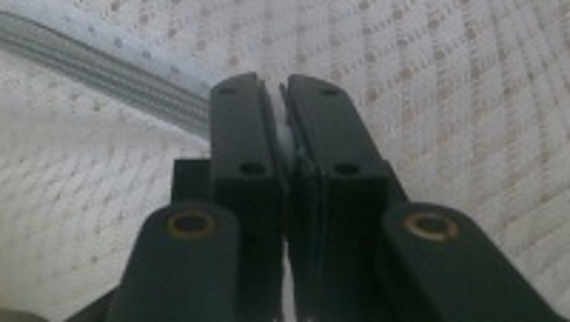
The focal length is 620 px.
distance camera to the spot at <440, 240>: 7.1 cm
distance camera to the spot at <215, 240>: 6.7 cm
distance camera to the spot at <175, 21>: 13.4 cm
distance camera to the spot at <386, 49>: 13.2 cm
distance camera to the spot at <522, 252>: 12.0 cm
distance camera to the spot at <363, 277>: 8.0 cm
